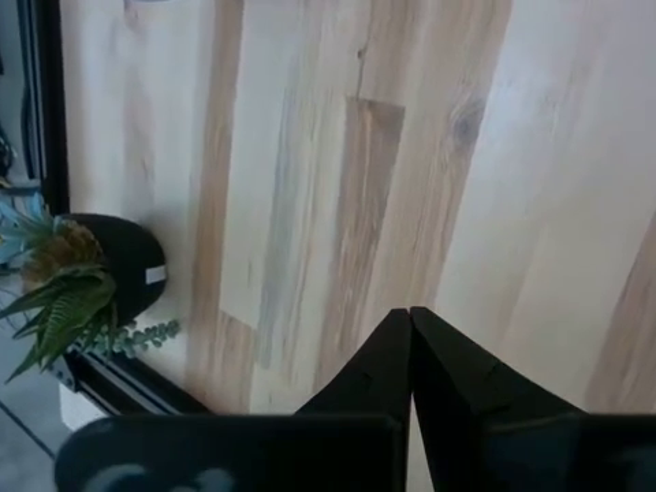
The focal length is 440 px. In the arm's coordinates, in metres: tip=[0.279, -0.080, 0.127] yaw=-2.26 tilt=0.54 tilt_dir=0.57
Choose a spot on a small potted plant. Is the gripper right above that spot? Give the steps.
Small potted plant: pixel (89, 254)
Going straight down, the gripper lands at: (521, 241)
Gap right in the picture ≈ -0.292 m
Gap up in the picture ≈ -0.024 m
Picture right, in the arm's axes = (cos(yaw), sin(yaw)) = (cos(-2.26), sin(-2.26)) = (-0.636, -0.772)
Picture up, in the arm's axes = (-sin(yaw), cos(yaw)) = (0.772, -0.636)
Move = gap right × picture right + gap up × picture up = -0.292 × (-0.636, -0.772) + (-0.024) × (0.772, -0.636) = (0.167, 0.241) m
New position = tip + move = (0.279, -0.080) + (0.167, 0.241) = (0.446, 0.161) m
Length of the move = √(0.167² + 0.241²) = 0.293 m
Lined up (within 0.02 m)? 0.293 ≥ 0.02, so no
